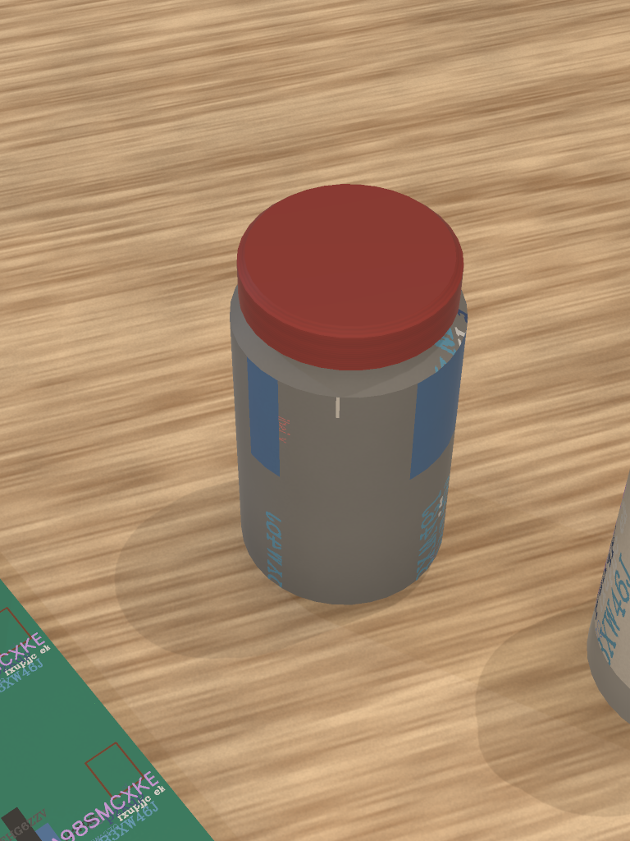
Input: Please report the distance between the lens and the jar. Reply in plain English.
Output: The jar is at a depth of 354 millimetres.
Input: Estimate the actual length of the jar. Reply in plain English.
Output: In real life, the jar is about 121 millimetres long.
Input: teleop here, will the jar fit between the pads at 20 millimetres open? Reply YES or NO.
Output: NO
